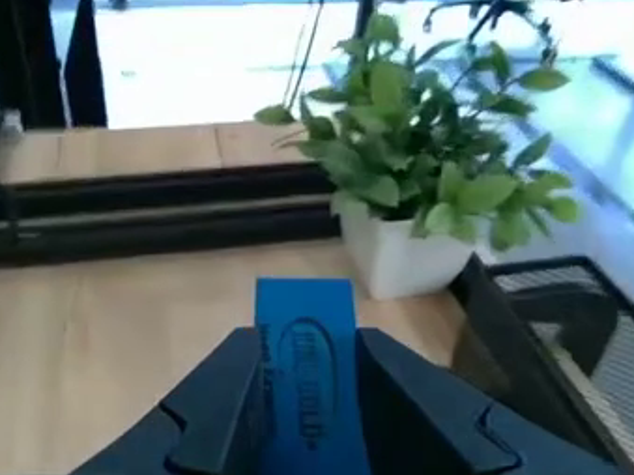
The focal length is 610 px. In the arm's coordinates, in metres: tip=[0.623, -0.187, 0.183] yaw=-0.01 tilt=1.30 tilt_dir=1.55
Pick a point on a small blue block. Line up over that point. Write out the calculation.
Small blue block: pixel (303, 403)
Spot straight below the gripper: (314, 352)
Error right in the image ≈ -0.003 m
Error up in the image ≈ -0.012 m
Image right, in the arm's axes = (cos(yaw), sin(yaw)) = (cos(-0.01), sin(-0.01)) = (1.000, -0.010)
Image up, in the arm's axes = (-sin(yaw), cos(yaw)) = (0.010, 1.000)
Move = error right * image right + error up * image up = -0.003 * (1.000, -0.010) + (-0.012) * (0.010, 1.000) = (-0.003, -0.012) m
New position = tip + move = (0.623, -0.187) + (-0.003, -0.012) = (0.620, -0.199) m
Length of the move = sqrt((-0.003)^2 + (-0.012)^2) = 0.012 m
Already lined up (within 0.02 m)? 0.012 < 0.02, so yes
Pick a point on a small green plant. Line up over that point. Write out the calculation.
Small green plant: pixel (431, 148)
Spot straight below the gripper: (314, 352)
Error right in the image ≈ 0.080 m
Error up in the image ≈ 0.199 m
Image right, in the arm's axes = (cos(yaw), sin(yaw)) = (cos(-0.01), sin(-0.01)) = (1.000, -0.010)
Image up, in the arm's axes = (-sin(yaw), cos(yaw)) = (0.010, 1.000)
Move = error right * image right + error up * image up = 0.080 * (1.000, -0.010) + 0.199 * (0.010, 1.000) = (0.082, 0.198) m
New position = tip + move = (0.623, -0.187) + (0.082, 0.198) = (0.705, 0.011) m
Length of the move = sqrt(0.082^2 + 0.198^2) = 0.214 m
Already lined up (within 0.02 m)? 0.214 >= 0.02, so no
